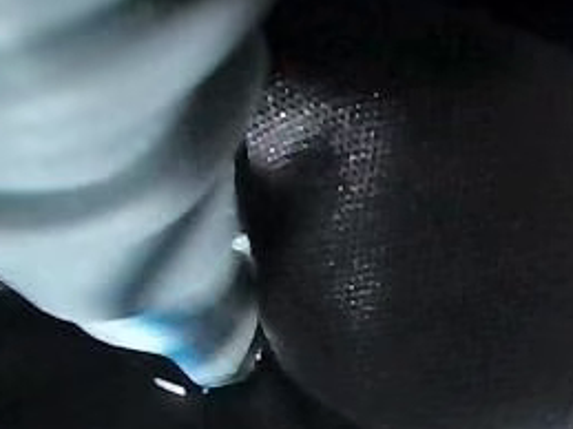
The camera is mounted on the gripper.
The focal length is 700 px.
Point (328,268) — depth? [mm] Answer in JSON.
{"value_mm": 71}
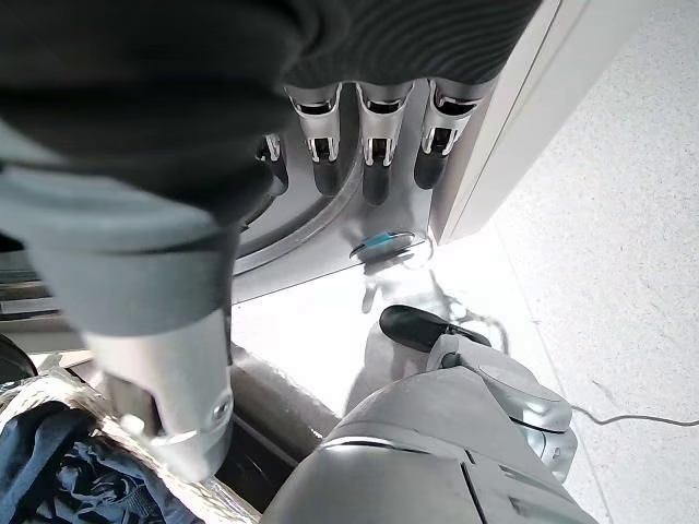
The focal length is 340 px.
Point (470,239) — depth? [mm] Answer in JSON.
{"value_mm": 662}
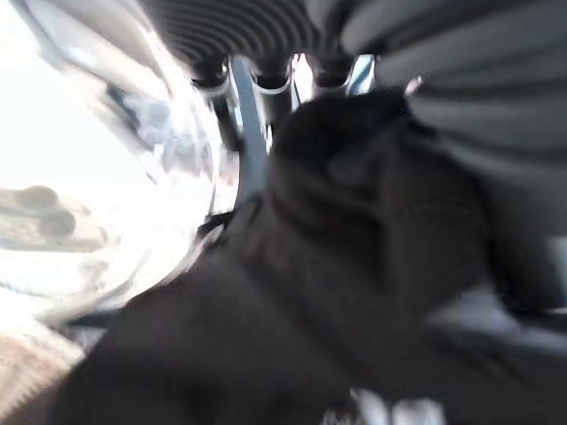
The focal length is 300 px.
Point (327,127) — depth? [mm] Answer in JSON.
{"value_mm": 87}
